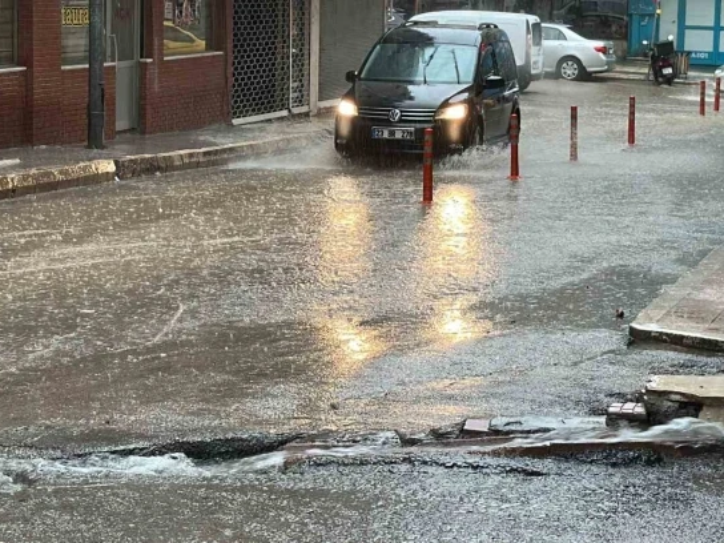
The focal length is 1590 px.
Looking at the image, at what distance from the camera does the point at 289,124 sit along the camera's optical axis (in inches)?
1012

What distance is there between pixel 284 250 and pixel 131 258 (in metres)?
1.27

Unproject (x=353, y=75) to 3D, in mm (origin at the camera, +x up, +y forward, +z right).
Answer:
(2592, 20978, -114)

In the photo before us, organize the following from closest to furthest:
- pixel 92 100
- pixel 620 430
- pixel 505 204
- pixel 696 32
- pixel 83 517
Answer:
1. pixel 83 517
2. pixel 620 430
3. pixel 505 204
4. pixel 92 100
5. pixel 696 32

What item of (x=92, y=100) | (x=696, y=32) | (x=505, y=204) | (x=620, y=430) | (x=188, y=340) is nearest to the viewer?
(x=620, y=430)

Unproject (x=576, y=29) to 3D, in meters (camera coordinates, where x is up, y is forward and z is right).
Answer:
(7.00, 45.86, 6.23)

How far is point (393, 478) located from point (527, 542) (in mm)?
1028

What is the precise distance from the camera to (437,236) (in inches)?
547

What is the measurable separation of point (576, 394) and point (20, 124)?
13047 millimetres

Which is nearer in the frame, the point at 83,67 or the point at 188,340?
the point at 188,340

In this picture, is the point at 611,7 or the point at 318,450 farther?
the point at 611,7

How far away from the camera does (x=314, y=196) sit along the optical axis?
660 inches

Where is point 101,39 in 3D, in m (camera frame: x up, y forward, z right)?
(2.85, 19.57, -3.19)

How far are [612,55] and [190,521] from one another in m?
34.9

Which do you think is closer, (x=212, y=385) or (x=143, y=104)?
(x=212, y=385)

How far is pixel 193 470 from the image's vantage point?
7.05 metres

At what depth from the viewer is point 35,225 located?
47.5 feet

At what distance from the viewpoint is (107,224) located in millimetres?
14577

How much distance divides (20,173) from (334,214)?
381 cm

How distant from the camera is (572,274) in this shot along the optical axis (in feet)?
39.3

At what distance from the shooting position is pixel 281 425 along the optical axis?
774 centimetres

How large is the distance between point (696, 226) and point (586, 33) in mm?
32412

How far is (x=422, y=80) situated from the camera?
68.4ft
